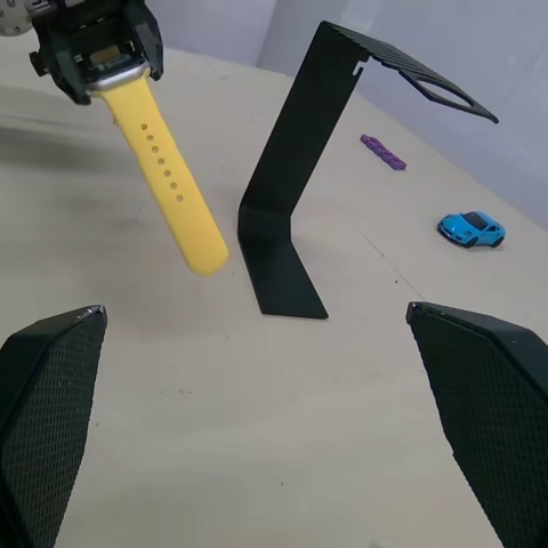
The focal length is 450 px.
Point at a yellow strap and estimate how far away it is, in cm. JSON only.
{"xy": [133, 103], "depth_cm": 21.9}
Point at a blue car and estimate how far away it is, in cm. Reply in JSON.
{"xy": [472, 228], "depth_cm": 52.1}
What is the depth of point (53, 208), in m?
0.333
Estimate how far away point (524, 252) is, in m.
0.574
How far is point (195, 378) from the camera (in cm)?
25.4
